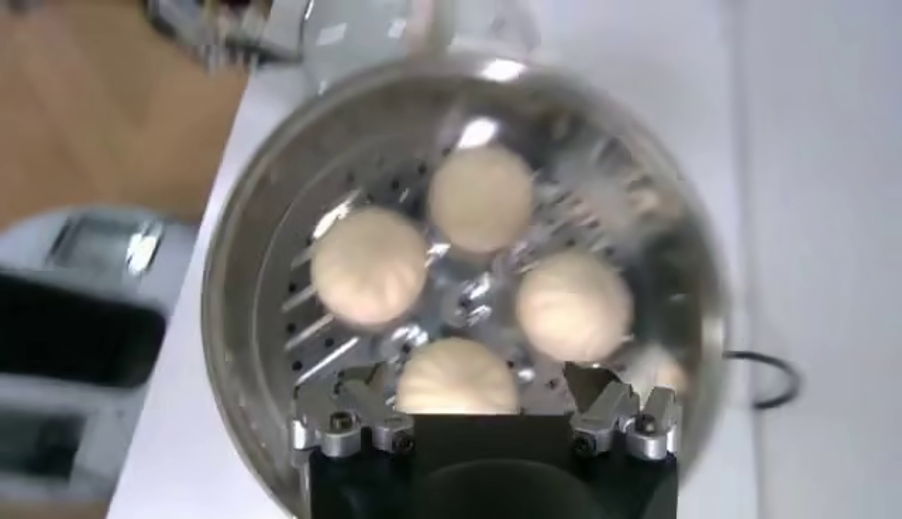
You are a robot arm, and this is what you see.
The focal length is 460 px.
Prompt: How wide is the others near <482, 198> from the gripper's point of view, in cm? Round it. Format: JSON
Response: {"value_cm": 7}

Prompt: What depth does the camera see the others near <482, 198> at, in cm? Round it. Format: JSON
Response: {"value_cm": 31}

